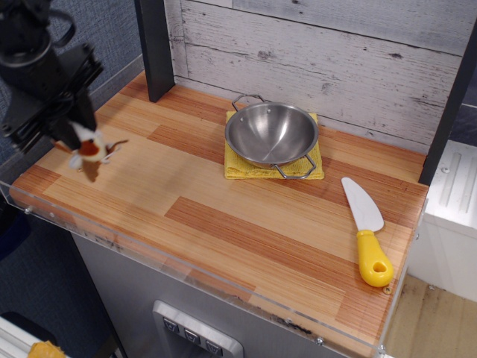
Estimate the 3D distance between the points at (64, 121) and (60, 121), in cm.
0.4
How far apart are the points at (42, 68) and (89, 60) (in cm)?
6.0
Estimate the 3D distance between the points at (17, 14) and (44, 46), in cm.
3.2
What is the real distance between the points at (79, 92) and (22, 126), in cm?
5.4
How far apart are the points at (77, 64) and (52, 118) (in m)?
0.048
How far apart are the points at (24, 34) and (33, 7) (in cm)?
1.9
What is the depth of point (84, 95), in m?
0.376
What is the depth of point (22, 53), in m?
0.309
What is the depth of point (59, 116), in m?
0.362
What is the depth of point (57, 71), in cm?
34.1
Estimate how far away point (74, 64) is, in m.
0.364
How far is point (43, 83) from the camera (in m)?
0.334
